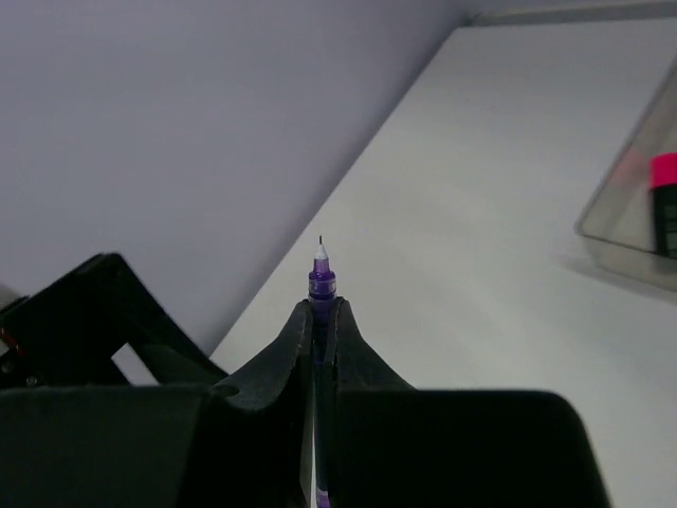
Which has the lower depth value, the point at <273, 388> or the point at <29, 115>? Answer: Weighing the point at <273, 388> against the point at <29, 115> for camera distance, the nearer is the point at <273, 388>.
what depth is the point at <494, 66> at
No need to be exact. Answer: The picture puts the point at <494, 66> at a depth of 568mm.
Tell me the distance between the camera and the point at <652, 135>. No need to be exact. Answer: The range from the camera to the point at <652, 135> is 358mm.
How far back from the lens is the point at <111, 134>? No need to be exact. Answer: Seen from the camera, the point at <111, 134> lies at a depth of 508mm.
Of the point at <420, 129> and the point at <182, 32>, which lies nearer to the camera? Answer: Between the point at <182, 32> and the point at <420, 129>, the nearer to the camera turns out to be the point at <182, 32>.
